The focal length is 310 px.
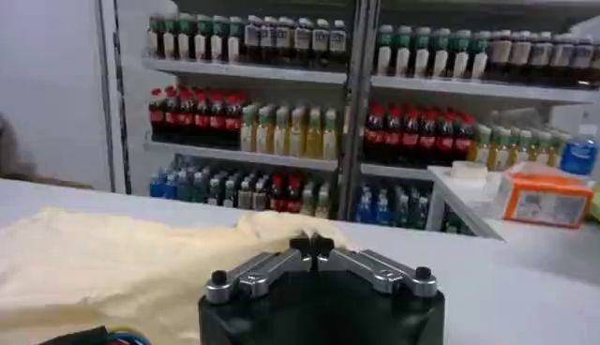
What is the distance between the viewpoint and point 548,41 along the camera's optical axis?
1.165 metres

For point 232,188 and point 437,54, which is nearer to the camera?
point 437,54

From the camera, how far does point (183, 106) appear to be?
136.9cm

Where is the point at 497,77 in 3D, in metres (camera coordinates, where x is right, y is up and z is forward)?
(0.773, 0.403, 1.227)

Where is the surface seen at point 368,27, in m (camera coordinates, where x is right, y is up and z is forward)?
(0.230, 0.531, 1.089)

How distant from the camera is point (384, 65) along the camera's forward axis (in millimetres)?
1241

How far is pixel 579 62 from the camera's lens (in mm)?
1150

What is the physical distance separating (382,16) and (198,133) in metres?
0.983

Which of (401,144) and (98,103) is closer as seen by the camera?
(401,144)

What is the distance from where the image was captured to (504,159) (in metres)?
1.241

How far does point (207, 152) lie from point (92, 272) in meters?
1.013

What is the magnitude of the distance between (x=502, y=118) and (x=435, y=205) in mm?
743

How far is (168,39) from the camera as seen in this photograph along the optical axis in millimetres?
1323

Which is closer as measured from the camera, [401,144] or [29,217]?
[29,217]

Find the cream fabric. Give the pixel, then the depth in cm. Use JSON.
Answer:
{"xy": [103, 262], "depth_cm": 40.6}

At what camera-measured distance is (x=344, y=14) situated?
1.452 meters

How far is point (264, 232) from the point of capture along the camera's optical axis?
52.3cm

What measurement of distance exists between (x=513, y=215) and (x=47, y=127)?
2745 millimetres
